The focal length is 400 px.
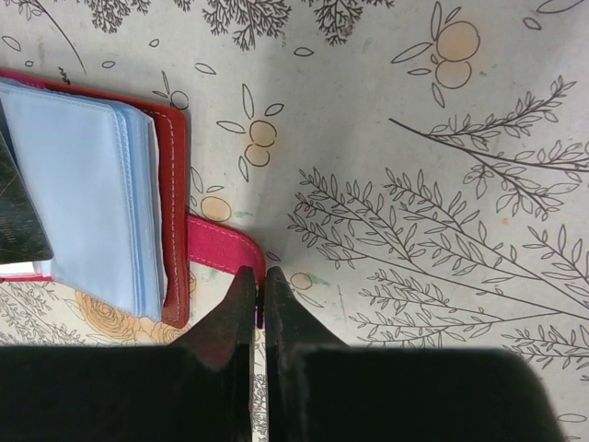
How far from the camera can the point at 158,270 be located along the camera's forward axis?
0.159m

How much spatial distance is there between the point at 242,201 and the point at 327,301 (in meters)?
0.051

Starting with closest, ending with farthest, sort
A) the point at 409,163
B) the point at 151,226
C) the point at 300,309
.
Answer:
the point at 300,309 → the point at 409,163 → the point at 151,226

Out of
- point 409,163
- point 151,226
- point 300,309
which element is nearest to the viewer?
point 300,309

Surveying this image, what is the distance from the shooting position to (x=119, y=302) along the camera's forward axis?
0.168 metres

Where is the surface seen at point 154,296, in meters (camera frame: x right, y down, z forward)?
(-0.059, 0.032, 0.163)

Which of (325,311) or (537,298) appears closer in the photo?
(537,298)

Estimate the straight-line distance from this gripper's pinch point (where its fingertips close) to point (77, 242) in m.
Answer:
0.081

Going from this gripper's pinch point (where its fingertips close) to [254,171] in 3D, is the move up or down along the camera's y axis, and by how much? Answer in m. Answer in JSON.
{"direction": "up", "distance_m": 0.037}

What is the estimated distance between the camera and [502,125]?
112mm

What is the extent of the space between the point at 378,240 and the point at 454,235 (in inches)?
0.92

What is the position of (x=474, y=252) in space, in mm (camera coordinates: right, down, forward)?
(57, 10, 131)

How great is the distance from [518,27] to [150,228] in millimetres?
129

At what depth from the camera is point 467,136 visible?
0.116 m

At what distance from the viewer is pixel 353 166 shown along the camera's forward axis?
0.129 meters

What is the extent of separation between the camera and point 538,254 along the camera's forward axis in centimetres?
12.5

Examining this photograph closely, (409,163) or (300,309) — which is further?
(409,163)

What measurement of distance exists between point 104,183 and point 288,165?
0.222 ft

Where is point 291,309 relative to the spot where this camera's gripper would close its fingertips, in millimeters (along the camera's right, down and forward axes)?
(12, 2, -51)

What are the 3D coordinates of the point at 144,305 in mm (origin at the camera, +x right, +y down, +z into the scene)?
(-64, 36, 166)

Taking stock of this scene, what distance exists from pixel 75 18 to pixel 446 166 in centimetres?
13.2

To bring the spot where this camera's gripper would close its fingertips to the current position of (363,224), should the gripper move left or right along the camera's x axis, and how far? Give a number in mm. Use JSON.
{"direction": "right", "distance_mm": 36}

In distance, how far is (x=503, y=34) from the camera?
10.3 cm

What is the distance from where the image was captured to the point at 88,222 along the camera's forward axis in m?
0.153

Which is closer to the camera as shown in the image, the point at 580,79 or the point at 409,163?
the point at 580,79

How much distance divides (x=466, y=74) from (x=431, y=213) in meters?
0.042

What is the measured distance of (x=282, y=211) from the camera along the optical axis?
0.143 metres
